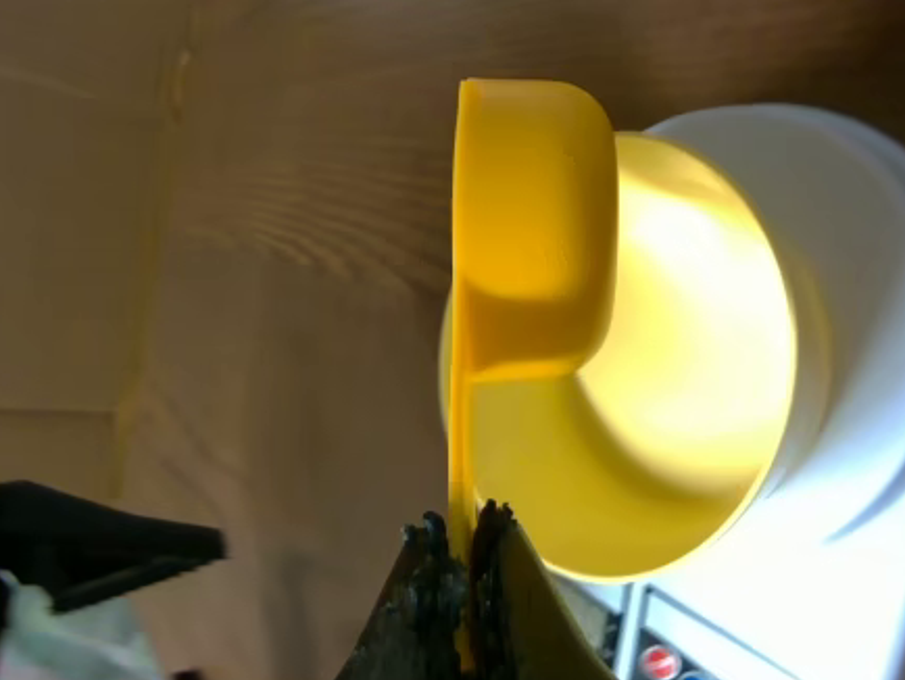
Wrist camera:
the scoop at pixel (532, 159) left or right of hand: Right.
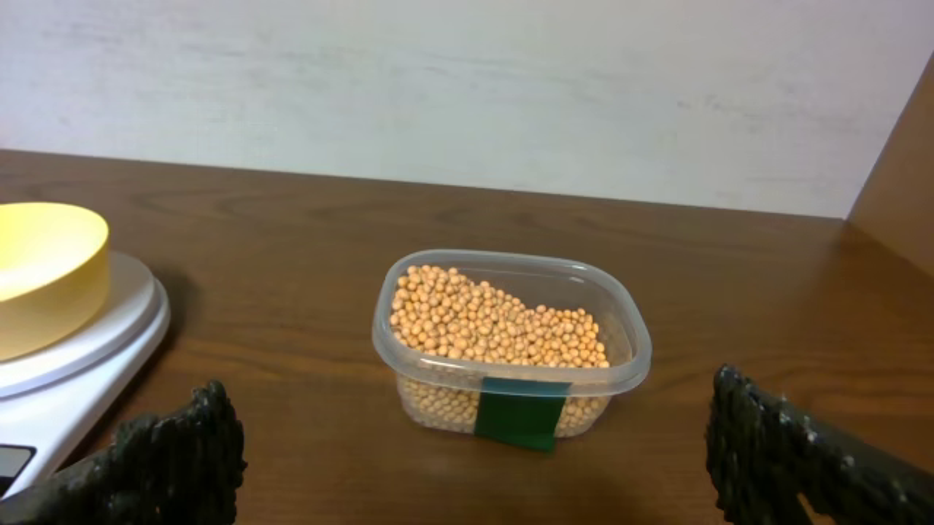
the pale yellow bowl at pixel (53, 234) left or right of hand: Left.
